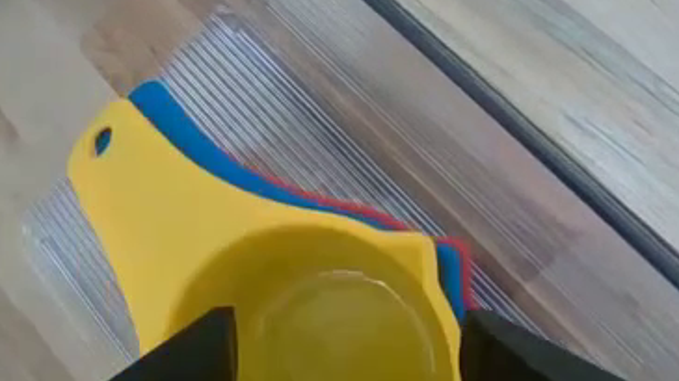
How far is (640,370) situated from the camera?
18.4cm

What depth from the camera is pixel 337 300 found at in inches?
6.71

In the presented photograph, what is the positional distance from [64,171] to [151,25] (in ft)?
0.231

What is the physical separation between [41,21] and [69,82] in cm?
3.4

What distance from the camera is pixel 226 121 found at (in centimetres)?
23.0

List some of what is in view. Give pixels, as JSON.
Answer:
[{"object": "blue cup", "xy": [181, 121]}, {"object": "yellow cup", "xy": [326, 380]}]

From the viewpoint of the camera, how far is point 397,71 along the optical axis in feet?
0.712

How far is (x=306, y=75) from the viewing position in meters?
0.225

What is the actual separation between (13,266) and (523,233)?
20.2cm

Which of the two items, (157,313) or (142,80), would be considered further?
(142,80)

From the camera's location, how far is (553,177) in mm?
198

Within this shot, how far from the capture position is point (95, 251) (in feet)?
0.772

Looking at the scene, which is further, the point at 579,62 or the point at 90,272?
the point at 90,272

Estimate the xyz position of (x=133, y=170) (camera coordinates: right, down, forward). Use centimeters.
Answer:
(-5.4, -0.5, 15.5)

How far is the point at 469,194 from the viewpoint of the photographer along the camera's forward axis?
0.204 meters

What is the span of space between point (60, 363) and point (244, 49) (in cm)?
14.4

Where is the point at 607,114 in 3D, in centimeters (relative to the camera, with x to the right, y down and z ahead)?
(8.3, -2.3, 19.7)
